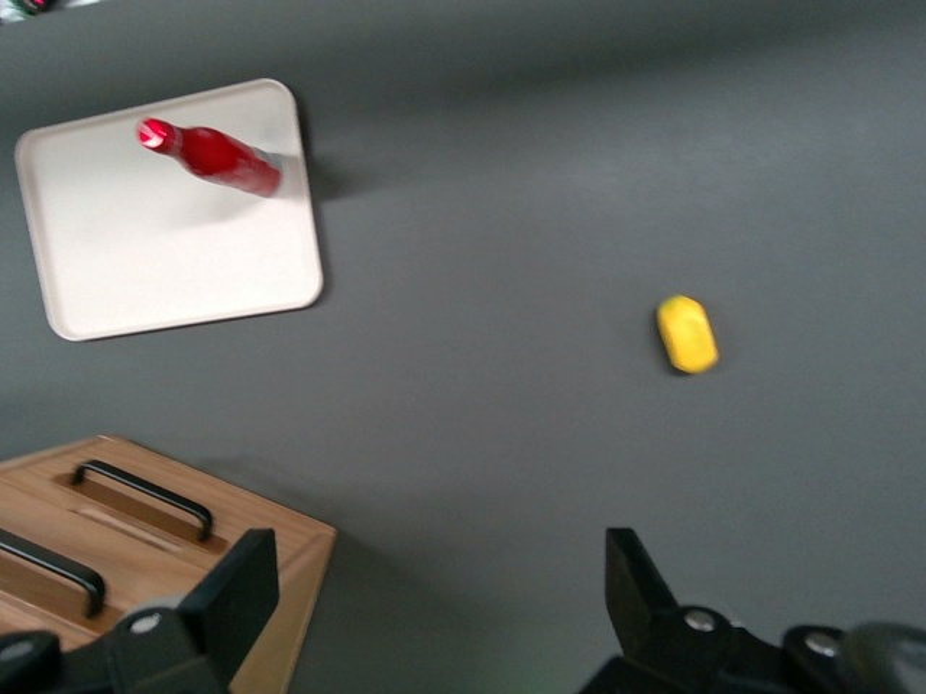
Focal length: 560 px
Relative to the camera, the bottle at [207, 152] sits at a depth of 0.521 meters.
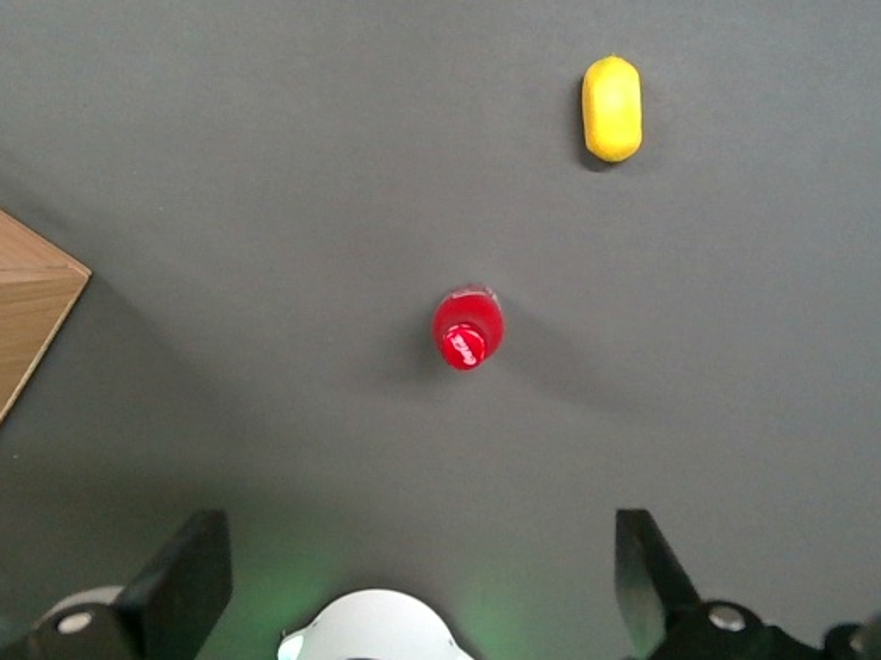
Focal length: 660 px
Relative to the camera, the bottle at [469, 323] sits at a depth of 0.404 meters.
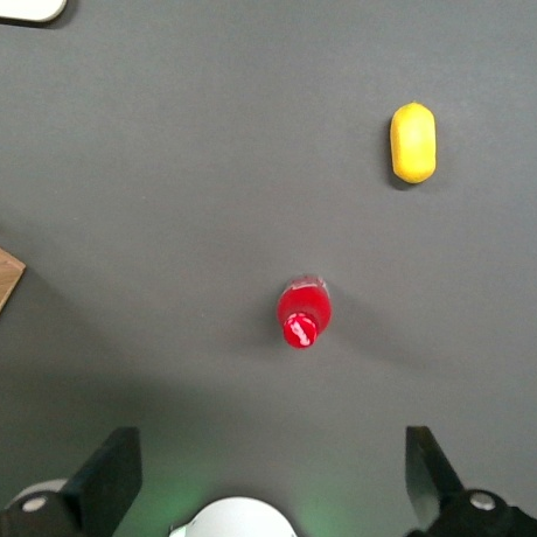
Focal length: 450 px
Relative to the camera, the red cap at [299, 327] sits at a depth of 0.353 meters.
